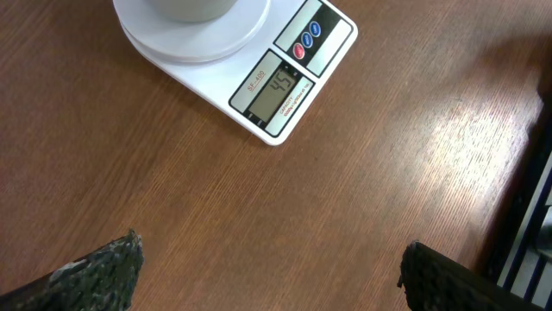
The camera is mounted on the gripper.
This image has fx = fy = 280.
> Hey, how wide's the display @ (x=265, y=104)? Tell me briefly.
A grasp on the display @ (x=265, y=104) requires a jaw opening of about 20 millimeters.
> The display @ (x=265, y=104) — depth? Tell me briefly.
From where the picture was taken, the display @ (x=265, y=104) is about 261 millimeters away.
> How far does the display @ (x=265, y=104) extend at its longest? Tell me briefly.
From one end to the other, the display @ (x=265, y=104) is roughly 51 millimeters.
